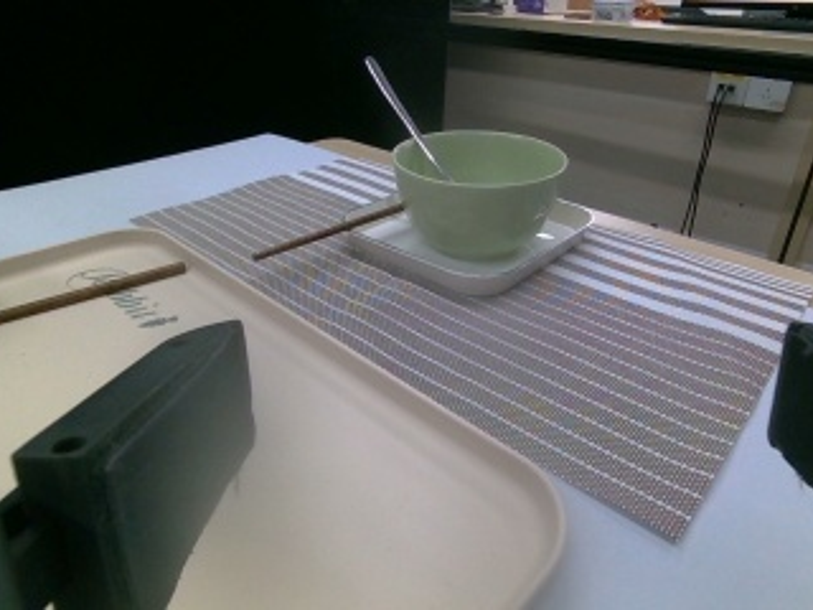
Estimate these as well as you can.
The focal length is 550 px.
Before I pick it up, is the bowl at <478, 214> wider than 7 centimetres? Answer yes or no.
yes

If I'm looking through this camera, how far away is the metal spoon at <392, 100>? Round it. Write numbers in words.
forty-two centimetres

distance camera the beige plastic tray at <389, 514>
Round it. Write numbers in words.
twenty-one centimetres

